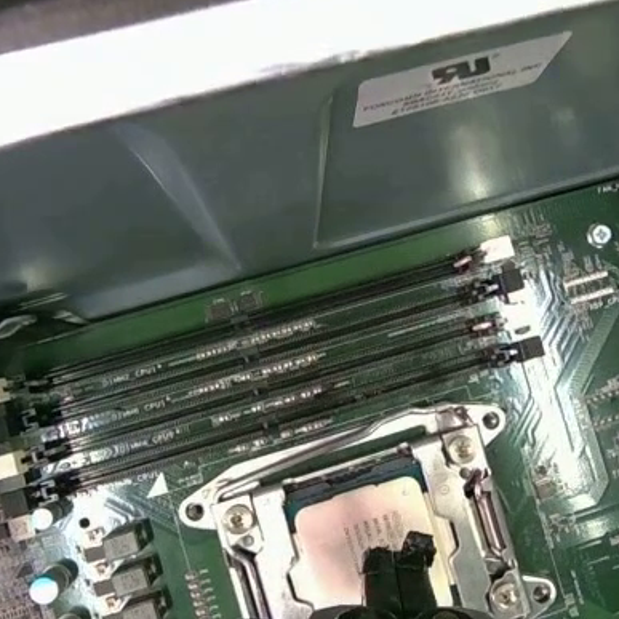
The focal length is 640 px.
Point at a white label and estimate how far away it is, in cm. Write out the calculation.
Position in the image: (459, 79)
Edge pixels: (357, 105), (555, 55)
Size in pixels = √((555 − 357)² + (105 − 55)²) = 204 px
Actual size ≈ 3.0 cm
Depth = focal length × actual size / size in pixels = 640 × 3.0 / 204 = 9.4 cm
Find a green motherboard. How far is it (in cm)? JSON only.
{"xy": [584, 311], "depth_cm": 20.6}
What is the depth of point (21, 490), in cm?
17.0
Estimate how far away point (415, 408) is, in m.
0.197
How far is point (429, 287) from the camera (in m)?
0.199
